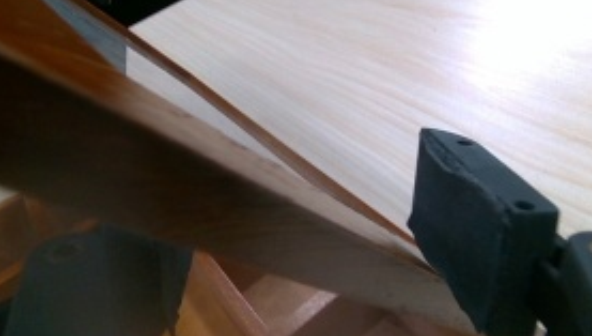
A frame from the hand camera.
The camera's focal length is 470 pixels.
how far away is the board near 137,170 from the camera in this shot
(in centimetres) Just the number.
Answer: 5.3
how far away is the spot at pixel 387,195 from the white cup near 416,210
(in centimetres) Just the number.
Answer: no white cup visible
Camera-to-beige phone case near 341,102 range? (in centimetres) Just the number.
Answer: not in the image
How far from the camera would you say the spot at pixel 268,118 is? (in centimetres) Just the number.
Answer: 38.4
Can you tell how far the spot at pixel 490,48 is from the camera? (in centimetres) Just the number.
Answer: 39.1
